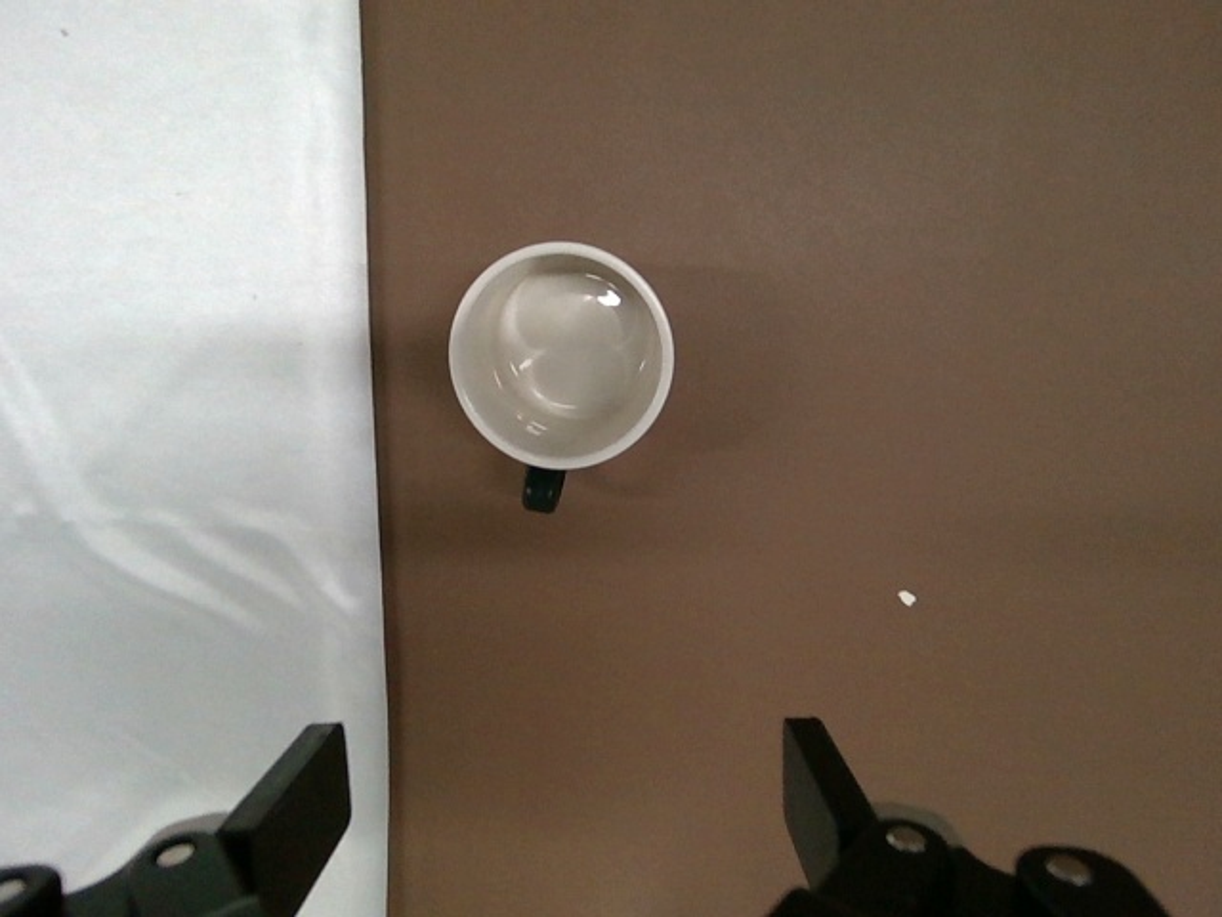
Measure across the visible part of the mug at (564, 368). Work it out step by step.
Physical span: about 9.5 cm
Endpoints: (483, 271), (629, 446)
Span in the image = sqrt((629 - 483)^2 + (446 - 271)^2) = 228 px
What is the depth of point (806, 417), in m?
0.400
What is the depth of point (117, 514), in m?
0.424
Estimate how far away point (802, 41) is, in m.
0.355
